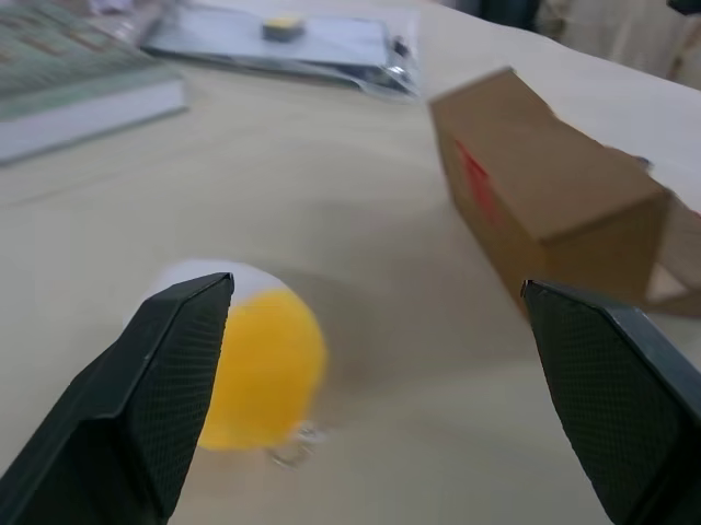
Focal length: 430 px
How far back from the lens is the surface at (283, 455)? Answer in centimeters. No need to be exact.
About 16 cm.
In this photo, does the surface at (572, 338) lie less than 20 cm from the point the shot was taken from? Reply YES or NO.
YES
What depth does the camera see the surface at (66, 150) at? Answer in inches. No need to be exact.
13 in.
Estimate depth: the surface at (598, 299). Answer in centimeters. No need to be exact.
Approximately 8 cm.
